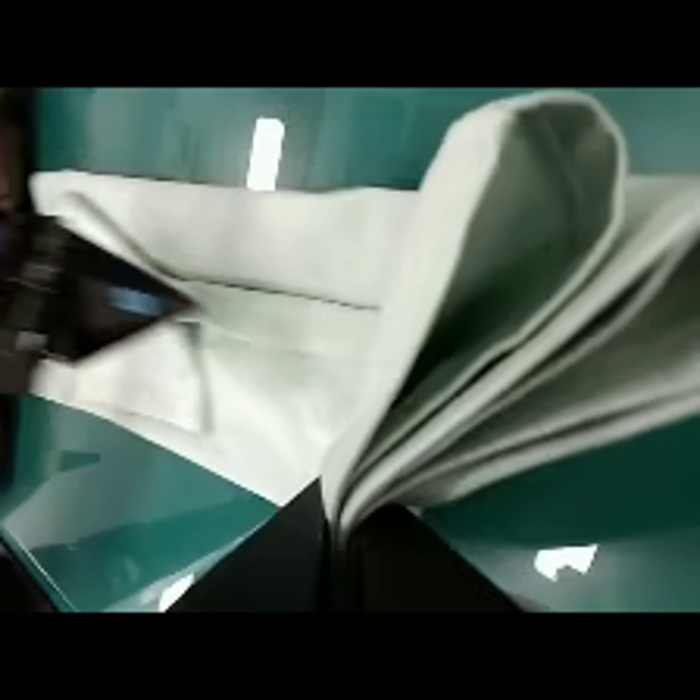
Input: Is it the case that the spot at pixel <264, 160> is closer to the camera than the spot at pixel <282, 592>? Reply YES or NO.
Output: NO
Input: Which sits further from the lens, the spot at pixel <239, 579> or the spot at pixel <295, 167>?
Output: The spot at pixel <295, 167>
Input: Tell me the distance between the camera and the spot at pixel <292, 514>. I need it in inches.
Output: 5.6 in
